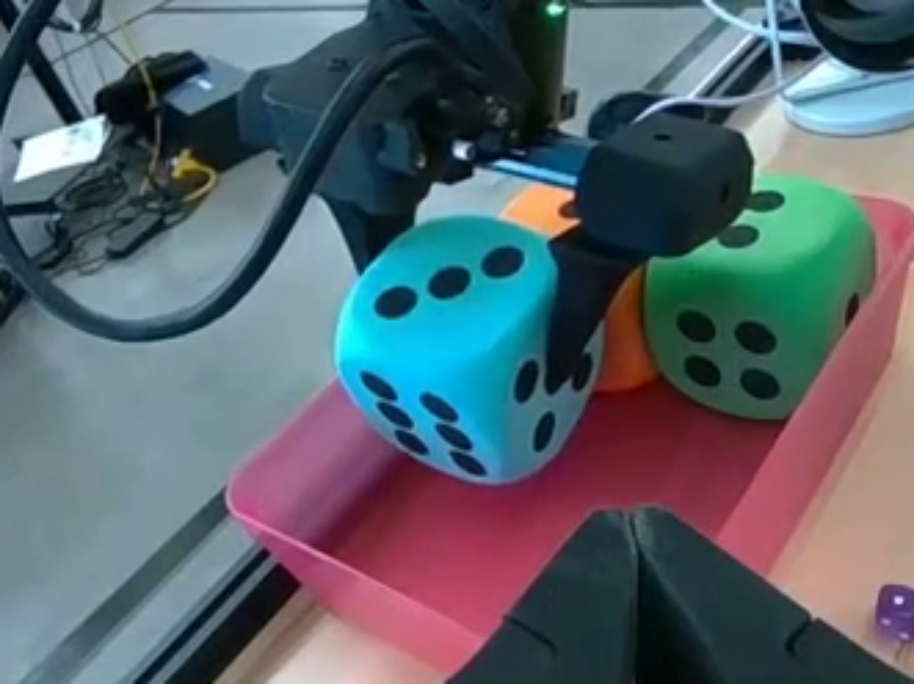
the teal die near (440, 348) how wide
That'd be about 4.0 inches.
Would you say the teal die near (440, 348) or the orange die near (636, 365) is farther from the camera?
The orange die is further away.
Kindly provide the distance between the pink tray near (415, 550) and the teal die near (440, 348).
About 4.4 inches apart.
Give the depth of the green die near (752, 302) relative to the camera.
Looks like 13.7 inches.
